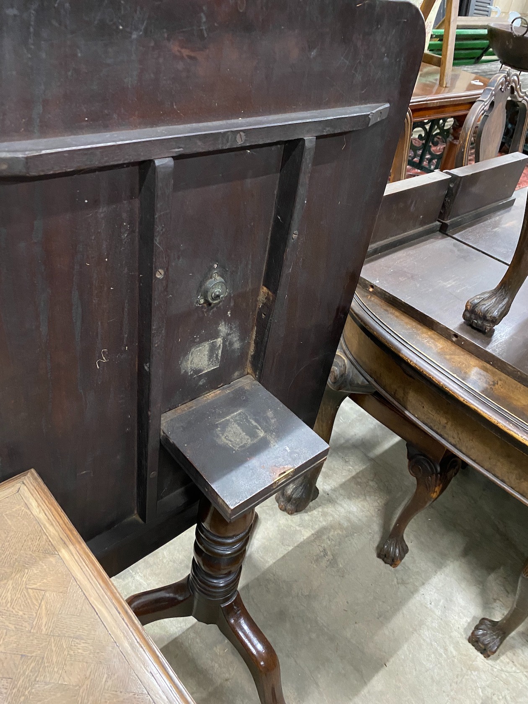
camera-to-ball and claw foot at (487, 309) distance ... 134.0cm
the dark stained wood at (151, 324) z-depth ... 100.2cm
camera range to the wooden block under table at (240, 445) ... 113.0cm
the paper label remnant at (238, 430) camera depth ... 115.1cm
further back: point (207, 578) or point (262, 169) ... point (207, 578)
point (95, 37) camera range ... 79.9cm
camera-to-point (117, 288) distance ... 96.7cm
